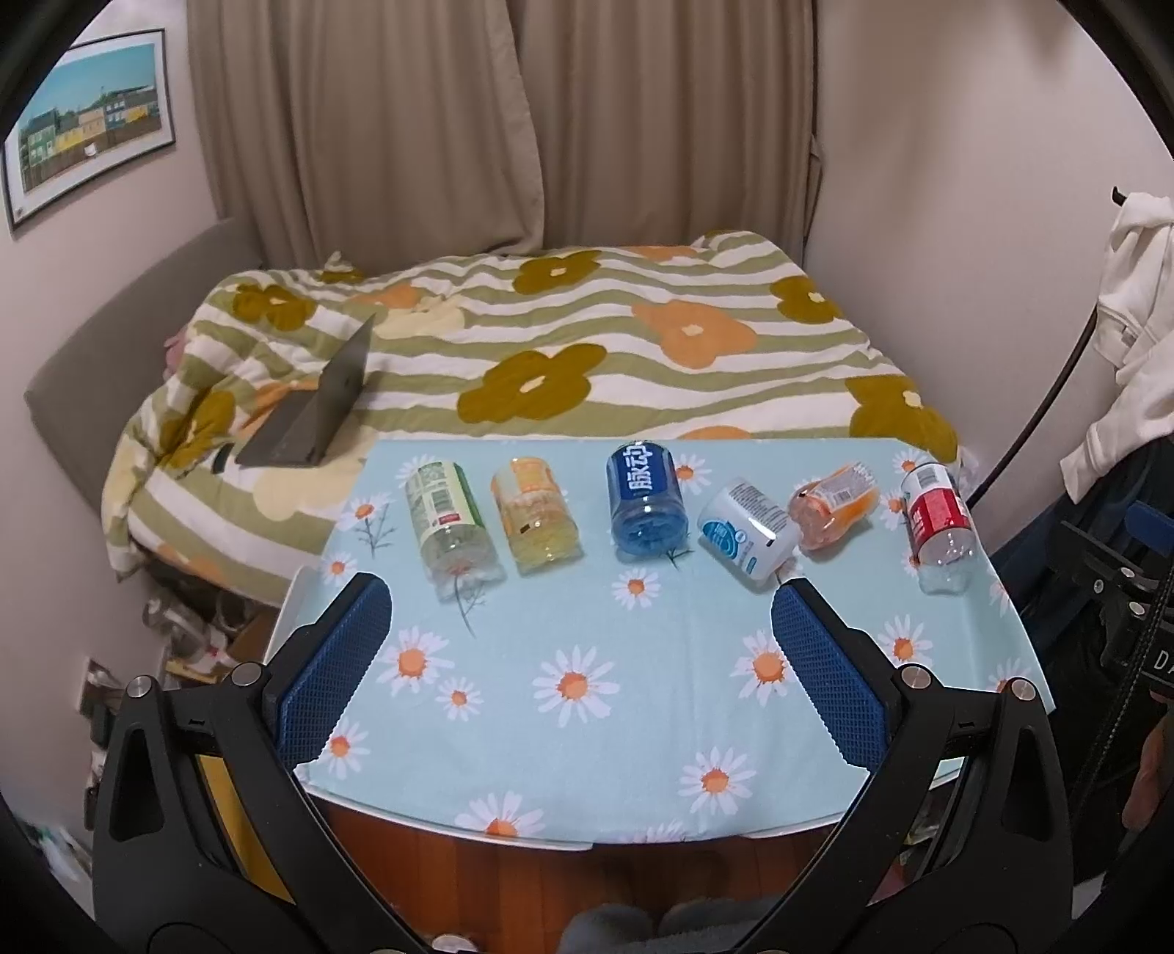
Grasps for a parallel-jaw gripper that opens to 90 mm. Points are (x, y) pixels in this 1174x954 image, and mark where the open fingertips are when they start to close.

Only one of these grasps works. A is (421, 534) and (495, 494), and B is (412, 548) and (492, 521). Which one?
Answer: B

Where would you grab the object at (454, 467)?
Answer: [[406, 534], [486, 503]]

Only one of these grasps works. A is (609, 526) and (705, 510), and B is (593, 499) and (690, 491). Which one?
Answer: B

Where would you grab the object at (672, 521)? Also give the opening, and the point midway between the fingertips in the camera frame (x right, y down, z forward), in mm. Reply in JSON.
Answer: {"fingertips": [[597, 500], [687, 494]], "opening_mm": 82, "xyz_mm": [53, 42, 404]}

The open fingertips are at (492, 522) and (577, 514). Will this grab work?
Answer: Yes

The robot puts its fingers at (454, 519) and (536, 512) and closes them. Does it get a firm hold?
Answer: No

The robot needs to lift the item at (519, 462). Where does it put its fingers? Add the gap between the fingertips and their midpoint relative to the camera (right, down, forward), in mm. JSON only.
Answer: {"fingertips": [[493, 523], [564, 489]], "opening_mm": 73, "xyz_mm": [-50, 50, 405]}

